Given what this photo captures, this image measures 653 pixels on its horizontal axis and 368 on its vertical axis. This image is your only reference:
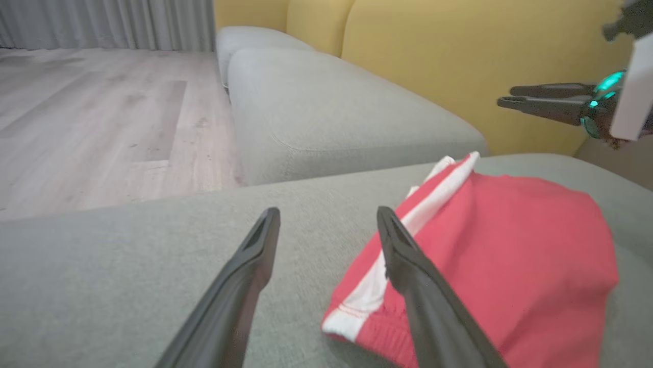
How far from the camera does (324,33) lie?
149.4cm

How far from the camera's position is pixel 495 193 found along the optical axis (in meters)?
0.251

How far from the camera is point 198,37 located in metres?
2.728

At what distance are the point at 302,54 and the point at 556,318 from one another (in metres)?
1.203

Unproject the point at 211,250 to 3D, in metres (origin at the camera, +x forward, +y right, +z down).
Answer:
(0.189, -0.088, 0.042)

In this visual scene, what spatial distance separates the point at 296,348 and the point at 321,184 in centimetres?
19.1

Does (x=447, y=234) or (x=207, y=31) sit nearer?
(x=447, y=234)

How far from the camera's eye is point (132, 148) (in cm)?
98.5

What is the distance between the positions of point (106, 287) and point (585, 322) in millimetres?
293

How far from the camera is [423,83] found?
2.805ft

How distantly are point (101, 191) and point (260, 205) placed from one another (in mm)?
836

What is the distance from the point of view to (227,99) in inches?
61.40

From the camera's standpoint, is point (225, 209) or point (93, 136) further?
point (93, 136)

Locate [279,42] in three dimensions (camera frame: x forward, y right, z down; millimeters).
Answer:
(1449, -280, -901)

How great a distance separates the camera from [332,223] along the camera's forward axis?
0.747ft

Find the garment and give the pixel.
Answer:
(510,266)

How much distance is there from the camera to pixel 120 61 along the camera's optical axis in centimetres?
208.3

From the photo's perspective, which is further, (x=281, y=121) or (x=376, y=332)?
(x=281, y=121)

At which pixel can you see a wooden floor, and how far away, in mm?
(102,117), 1177 mm
